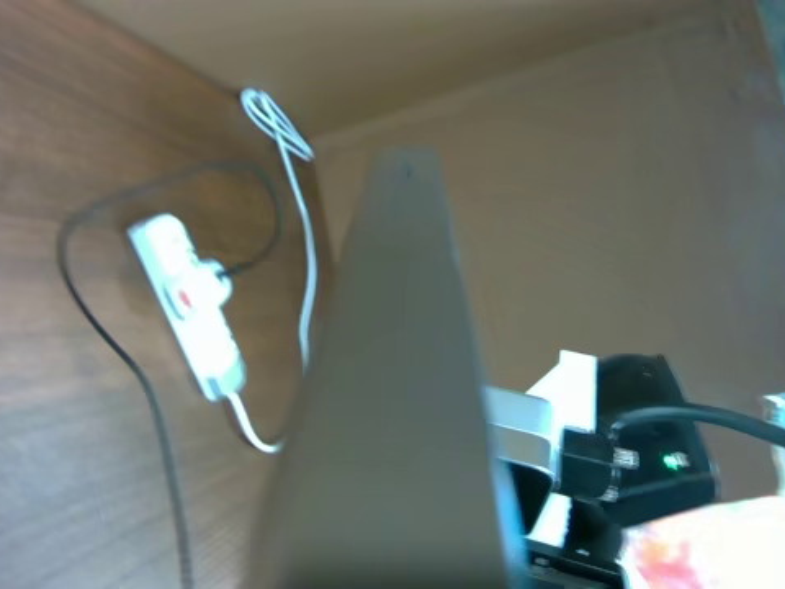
**The white adapter at (190, 285) width?**
75 mm.

**How far does the white adapter at (190, 285) lie from the point of view of this shot?**
529 mm.

**Measure the white adapter at (190, 285) for me, longest side.**
209 mm.

